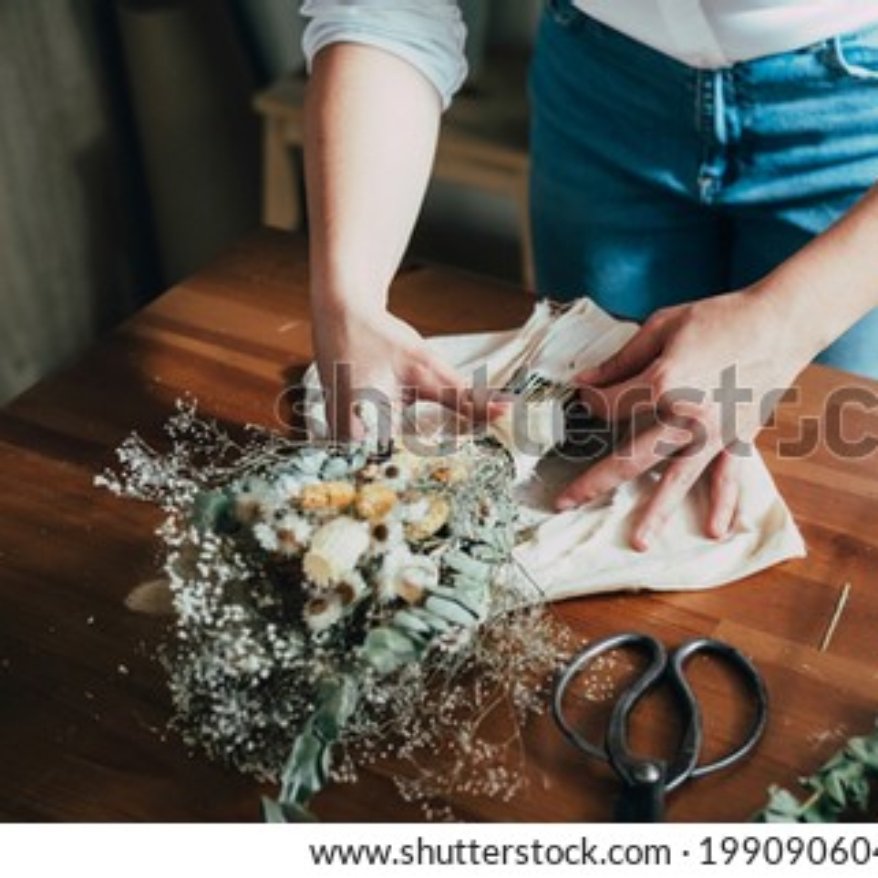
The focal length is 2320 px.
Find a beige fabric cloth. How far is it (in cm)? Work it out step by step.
Location: (608, 523)
Endpoints: (433, 337), (723, 583)
Span in pixels = √((723 − 433)² + (583 − 337)²) = 380 px
Physical span ≈ 23.0 cm
Depth = focal length × physical span ÷ span in pixels = 2320 × 23.0 ÷ 380 = 140.4 cm
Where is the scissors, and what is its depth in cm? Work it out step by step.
Location: (690, 745)
Endpoints: (614, 816), (726, 644)
Span in pixels = √((726 − 614)² + (816 − 644)²) = 205 px
Physical span ≈ 10.9 cm
Depth = focal length × physical span ÷ span in pixels = 2320 × 10.9 ÷ 205 = 123.4 cm
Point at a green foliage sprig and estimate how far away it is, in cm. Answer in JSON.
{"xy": [862, 761], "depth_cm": 124.2}
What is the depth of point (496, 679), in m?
1.31
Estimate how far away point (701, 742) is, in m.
1.27
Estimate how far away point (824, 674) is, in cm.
131.8
